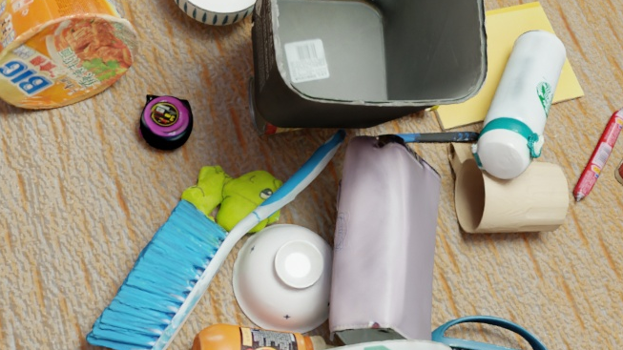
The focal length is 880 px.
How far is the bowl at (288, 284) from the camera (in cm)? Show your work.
Opposite edges: (281, 223), (281, 331)
Physical size parallel to the image plane ≈ 11.1 cm
Apparent size = 331 - 223 = 108 px
Depth = focal length · physical size / apparent size = 880 · 11.1 / 108 = 90.4 cm
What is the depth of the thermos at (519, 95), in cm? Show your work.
Opposite edges: (547, 31), (498, 179)
Physical size parallel to the image plane ≈ 17.7 cm
Apparent size = √((547 - 498)² + (179 - 31)²) = 156 px
Depth = focal length · physical size / apparent size = 880 · 17.7 / 156 = 99.8 cm
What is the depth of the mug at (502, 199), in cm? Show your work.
Opposite edges: (454, 189), (569, 189)
Physical size parallel to the image plane ≈ 13.2 cm
Apparent size = 569 - 454 = 115 px
Depth = focal length · physical size / apparent size = 880 · 13.2 / 115 = 101.0 cm
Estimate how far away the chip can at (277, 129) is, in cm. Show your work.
Opposite edges: (249, 79), (427, 109)
Physical size parallel to the image plane ≈ 20.7 cm
Apparent size = √((427 - 249)² + (109 - 79)²) = 181 px
Depth = focal length · physical size / apparent size = 880 · 20.7 / 181 = 100.6 cm
